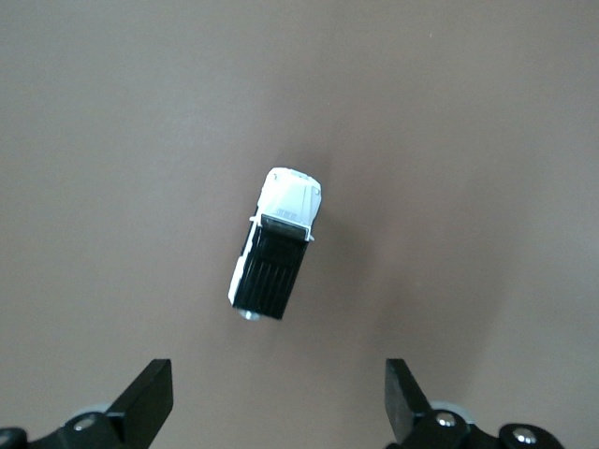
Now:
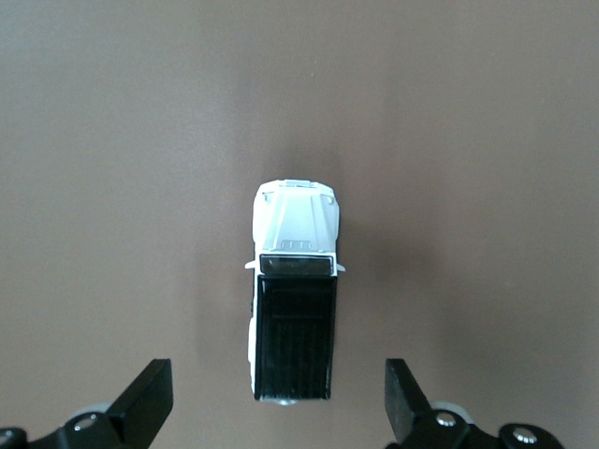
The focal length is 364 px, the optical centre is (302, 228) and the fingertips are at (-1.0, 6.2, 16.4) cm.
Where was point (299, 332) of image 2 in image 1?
[274, 270]
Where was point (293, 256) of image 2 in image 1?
[283, 221]
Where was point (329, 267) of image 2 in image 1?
[305, 235]
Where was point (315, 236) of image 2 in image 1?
[301, 212]
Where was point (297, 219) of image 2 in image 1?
[292, 197]
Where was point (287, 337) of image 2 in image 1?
[266, 271]
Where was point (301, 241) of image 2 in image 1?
[291, 213]
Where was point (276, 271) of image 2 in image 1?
[270, 227]
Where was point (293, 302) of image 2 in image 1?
[276, 249]
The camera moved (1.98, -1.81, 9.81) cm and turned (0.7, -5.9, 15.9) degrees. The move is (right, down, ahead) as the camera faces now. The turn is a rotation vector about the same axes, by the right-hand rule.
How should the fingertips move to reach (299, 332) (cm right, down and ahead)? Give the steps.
Match in image 1: (274, 270)
Lens distortion: small
With the camera's turn undone = (274, 270) rotated by (-0.7, 5.9, -15.9) degrees = (324, 275)
Disparity in y = 275 - 332 = -57 px
Pixels from centre = 275 - 228 = 47 px
Depth = (focal length · move down - pixels from centre · move ahead) / disparity = (364 · (-1.81) - 47 · 9.81) / (-57) = (-658.84 - 461.07) / (-57) = -1119.91 / (-57) = 19.6 cm
Right of the camera = (x - centre x) · depth / focal length = (299 - 302) · 19.6 / 364 = -0.2 cm
Down from the camera = (y - centre y) · depth / focal length = (332 - 228) · 19.6 / 364 = 5.6 cm
From the fingertips = (right, down, depth) - fingertips = (-0.2, 5.6, 19.6) - (-1.0, 6.2, 16.4) = (0.8, -0.6, 3.2) cm
Between the fingers? no
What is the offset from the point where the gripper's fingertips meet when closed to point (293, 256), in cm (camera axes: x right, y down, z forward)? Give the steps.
Match in image 1: (283, 221)
Lens distortion: small
With the camera's turn undone = (283, 221) rotated by (-0.7, 5.9, -15.9) degrees = (319, 226)
Disparity in y = 226 - 256 = -30 px
Pixels from centre = 226 - 228 = -2 px
Depth = (focal length · move down - pixels from centre · move ahead) / disparity = (364 · (-1.81) - (-2) · 9.81) / (-30) = (-658.84 - (-19.62)) / (-30) = -639.22 / (-30) = 21.3 cm
Right of the camera = (x - centre x) · depth / focal length = (293 - 302) · 21.3 / 364 = -0.5 cm
Down from the camera = (y - centre y) · depth / focal length = (256 - 228) · 21.3 / 364 = 1.6 cm
From the fingertips = (right, down, depth) - fingertips = (-0.5, 1.6, 21.3) - (-1.0, 6.2, 16.4) = (0.5, -4.6, 4.9) cm
Between the fingers? no
